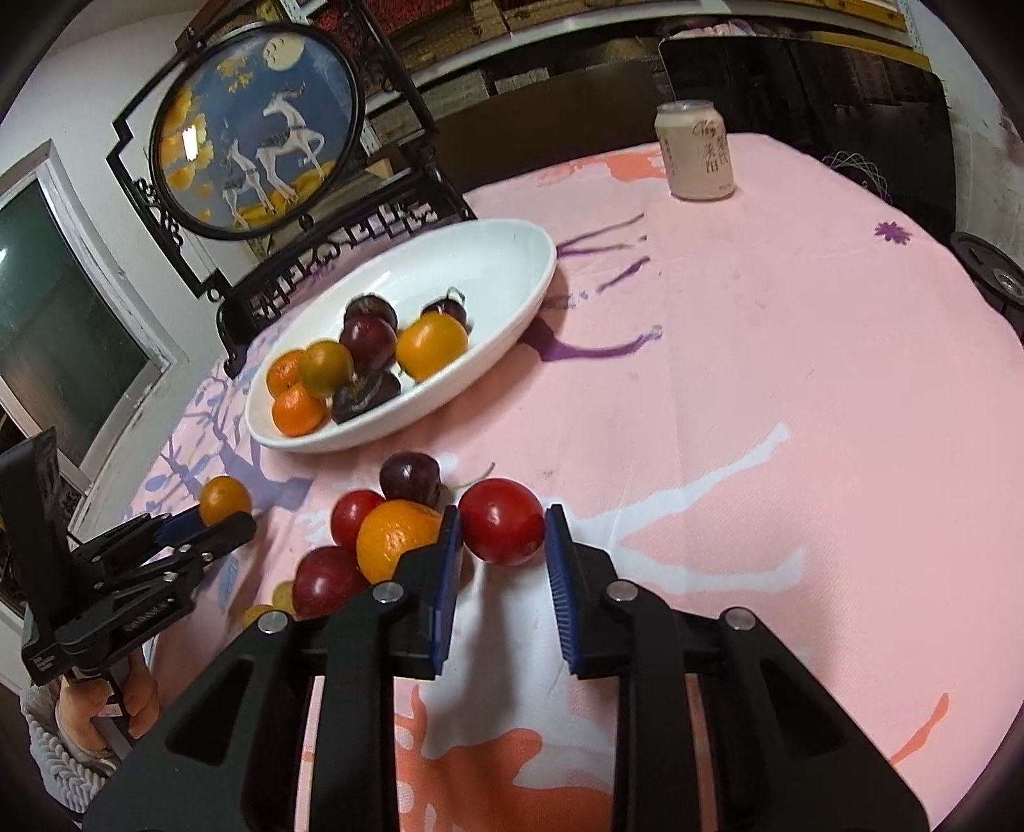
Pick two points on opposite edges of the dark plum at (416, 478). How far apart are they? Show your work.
Physical size ≈ 2.7 cm
Opposite edges: (379, 472), (442, 483)
Size in the image = √((442 − 379)² + (483 − 472)²) = 64 px
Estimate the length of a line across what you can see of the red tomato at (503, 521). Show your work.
Physical size ≈ 2.9 cm
Opposite edges: (496, 477), (510, 565)
Size in the image = √((510 − 496)² + (565 − 477)²) = 89 px
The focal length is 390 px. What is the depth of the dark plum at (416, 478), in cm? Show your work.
Depth = focal length × physical size / size in the image = 390 × 2.7 / 64 = 16.5 cm
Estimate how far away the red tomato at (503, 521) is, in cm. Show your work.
Depth = focal length × physical size / size in the image = 390 × 2.9 / 89 = 12.7 cm
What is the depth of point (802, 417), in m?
0.126
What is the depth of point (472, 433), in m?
0.196
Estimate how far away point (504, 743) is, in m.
0.095
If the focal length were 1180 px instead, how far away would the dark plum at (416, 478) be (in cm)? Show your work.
Depth = focal length × physical size / size in the image = 1180 × 2.7 / 64 = 49.8 cm
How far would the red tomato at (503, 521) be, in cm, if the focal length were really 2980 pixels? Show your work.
Depth = focal length × physical size / size in the image = 2980 × 2.9 / 89 = 97.1 cm
